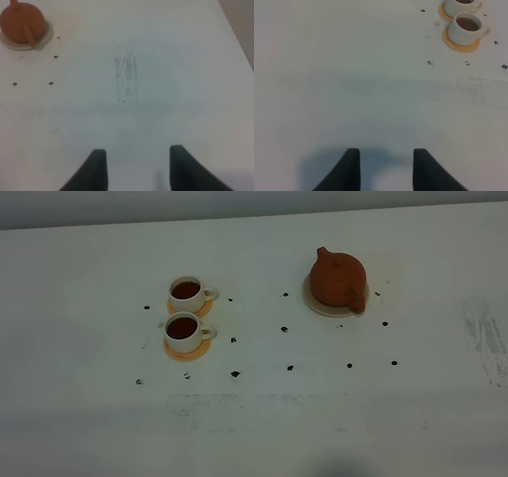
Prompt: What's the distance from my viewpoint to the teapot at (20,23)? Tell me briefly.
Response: About 480 mm from the camera.

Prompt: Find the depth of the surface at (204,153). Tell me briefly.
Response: The surface at (204,153) sits about 384 mm away.

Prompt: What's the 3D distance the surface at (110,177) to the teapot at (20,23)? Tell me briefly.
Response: Close to 343 mm.

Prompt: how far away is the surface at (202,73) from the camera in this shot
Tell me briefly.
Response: 490 mm, roughly.

